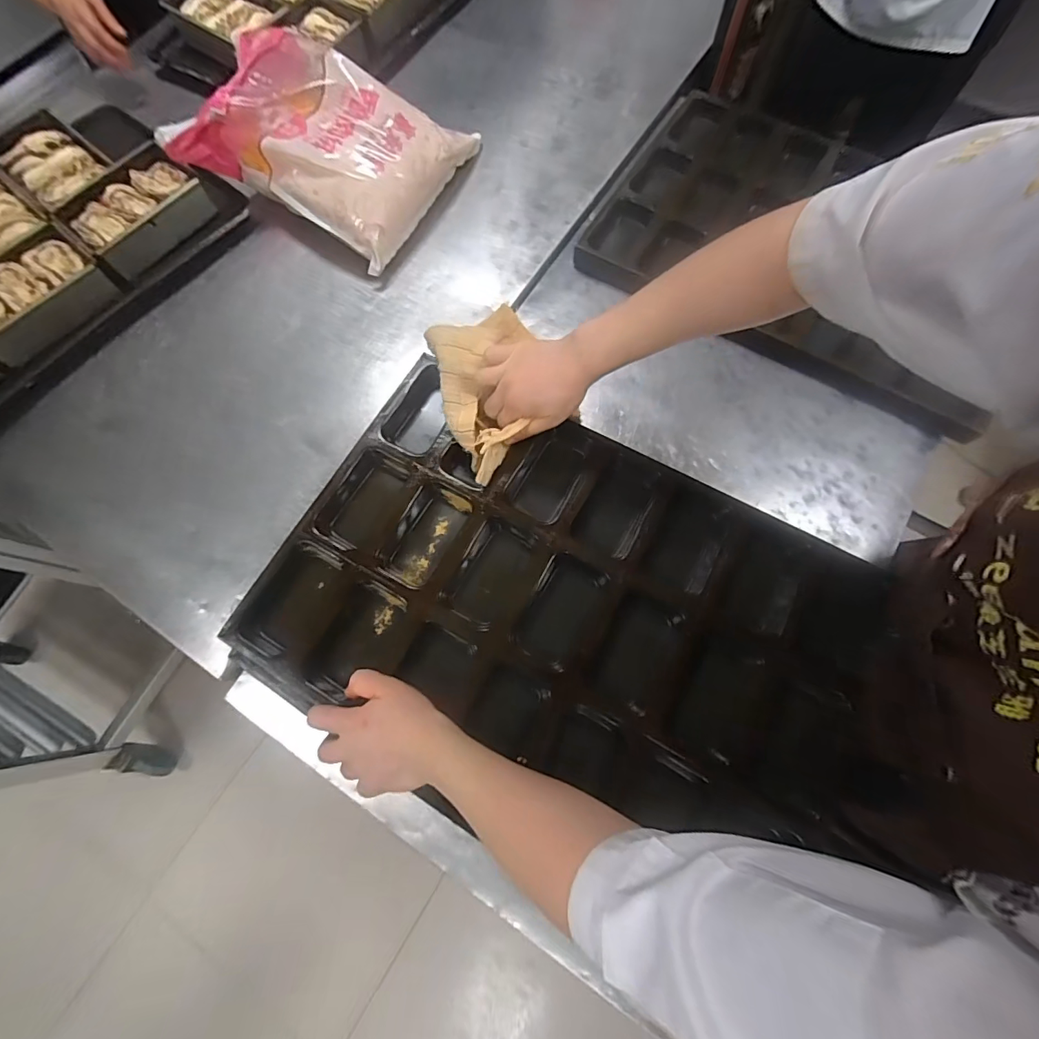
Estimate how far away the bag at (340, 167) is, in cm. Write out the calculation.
Edges: (161, 131), (479, 148)
Actual span ≈ 48.5 cm
Span in the image = √((479 − 161)² + (148 − 131)²) = 318 px
Focal length ≈ 470 px
Distance from the camera = focal length × actual span ÷ span in the image = 470 × 48.5 ÷ 318 = 71.7 cm
